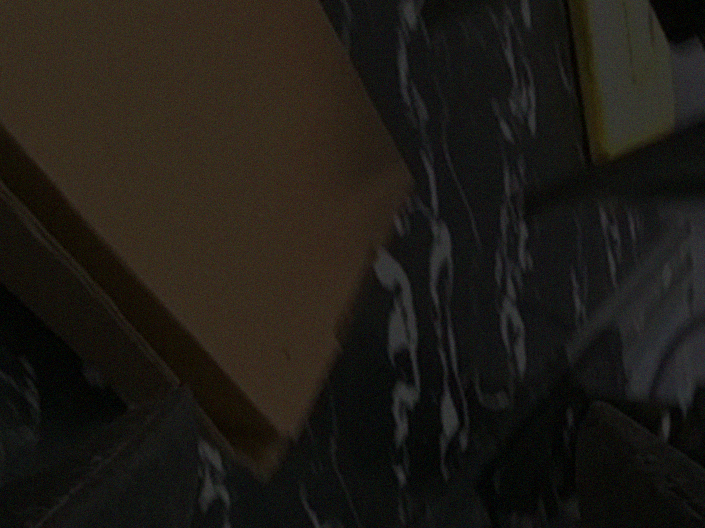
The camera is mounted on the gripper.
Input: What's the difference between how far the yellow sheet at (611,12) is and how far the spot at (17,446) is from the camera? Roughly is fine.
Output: 32 centimeters.
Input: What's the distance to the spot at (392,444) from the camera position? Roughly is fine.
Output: 37 centimeters.
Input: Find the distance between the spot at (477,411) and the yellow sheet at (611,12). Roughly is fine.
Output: 26 centimeters.
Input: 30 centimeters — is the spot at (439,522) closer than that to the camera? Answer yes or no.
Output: No.
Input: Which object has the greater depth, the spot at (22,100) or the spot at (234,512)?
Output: The spot at (234,512).
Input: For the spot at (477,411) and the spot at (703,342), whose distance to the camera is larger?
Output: The spot at (703,342).
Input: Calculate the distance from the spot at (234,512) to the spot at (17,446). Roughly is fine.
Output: 9 centimeters.
